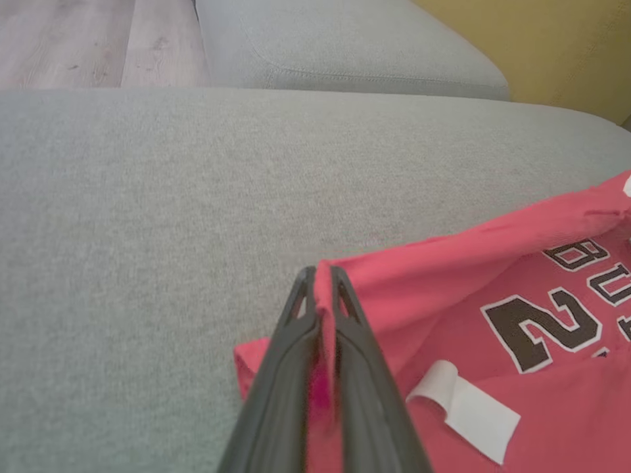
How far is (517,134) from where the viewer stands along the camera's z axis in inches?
14.14

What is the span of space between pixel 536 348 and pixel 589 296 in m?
0.073

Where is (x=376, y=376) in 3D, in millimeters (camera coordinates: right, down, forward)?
(13, 29, 64)

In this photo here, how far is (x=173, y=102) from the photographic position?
0.292 meters

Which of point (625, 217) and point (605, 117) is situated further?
point (605, 117)

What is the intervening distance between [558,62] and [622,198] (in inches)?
22.64

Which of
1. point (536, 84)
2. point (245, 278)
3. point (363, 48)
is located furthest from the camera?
point (536, 84)

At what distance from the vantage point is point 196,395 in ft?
0.442

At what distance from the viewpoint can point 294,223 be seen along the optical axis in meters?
0.205

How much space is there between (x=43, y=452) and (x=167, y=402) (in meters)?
0.046

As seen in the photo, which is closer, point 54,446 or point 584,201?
point 54,446

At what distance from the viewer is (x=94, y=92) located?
286 millimetres

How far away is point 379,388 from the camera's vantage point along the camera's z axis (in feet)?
0.202

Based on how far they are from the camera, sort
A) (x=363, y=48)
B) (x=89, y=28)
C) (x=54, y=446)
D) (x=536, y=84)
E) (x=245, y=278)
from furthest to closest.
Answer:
(x=89, y=28), (x=536, y=84), (x=363, y=48), (x=245, y=278), (x=54, y=446)

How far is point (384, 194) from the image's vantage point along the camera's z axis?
9.39 inches

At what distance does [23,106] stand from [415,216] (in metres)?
0.320

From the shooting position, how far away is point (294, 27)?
0.547m

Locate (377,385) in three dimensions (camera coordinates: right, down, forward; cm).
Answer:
(1.2, 3.0, 6.2)

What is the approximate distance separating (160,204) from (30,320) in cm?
8.8

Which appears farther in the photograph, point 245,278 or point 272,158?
point 272,158

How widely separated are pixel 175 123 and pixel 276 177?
0.338 ft

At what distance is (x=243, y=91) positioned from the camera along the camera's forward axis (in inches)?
13.25

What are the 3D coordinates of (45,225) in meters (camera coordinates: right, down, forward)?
(-0.151, -0.006, 0.177)
